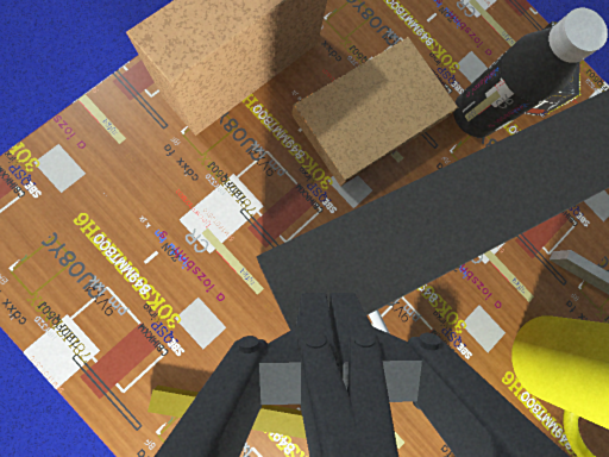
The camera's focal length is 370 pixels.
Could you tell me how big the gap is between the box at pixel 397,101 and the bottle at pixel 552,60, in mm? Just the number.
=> 7
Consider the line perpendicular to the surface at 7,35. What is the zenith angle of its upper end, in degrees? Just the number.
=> 0
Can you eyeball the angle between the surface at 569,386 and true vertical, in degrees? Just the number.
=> 0
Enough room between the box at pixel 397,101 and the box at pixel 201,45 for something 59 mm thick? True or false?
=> false
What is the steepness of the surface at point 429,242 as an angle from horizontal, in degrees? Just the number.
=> 0
